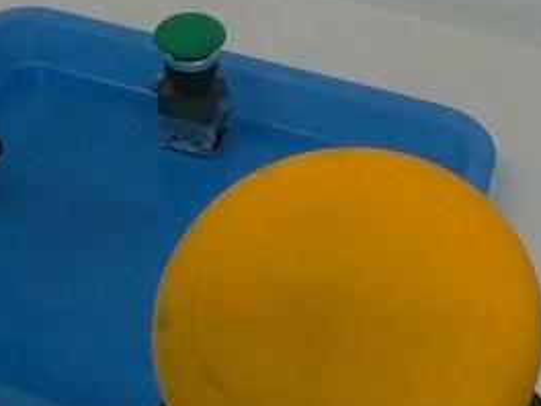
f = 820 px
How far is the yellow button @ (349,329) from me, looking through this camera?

about 7.1 cm

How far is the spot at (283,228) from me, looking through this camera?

about 7.7 cm

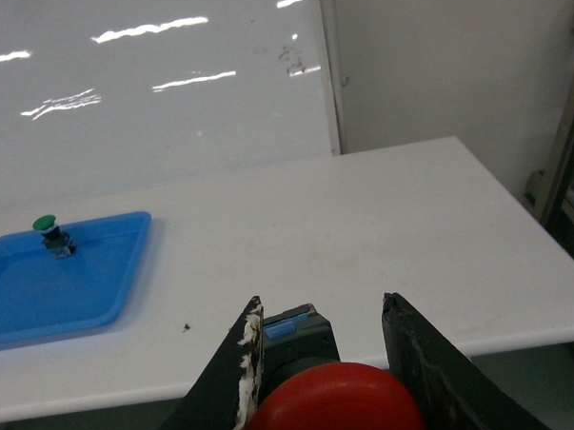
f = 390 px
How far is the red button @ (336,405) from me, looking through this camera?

about 6.5 cm

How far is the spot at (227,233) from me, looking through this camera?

about 65.9 cm

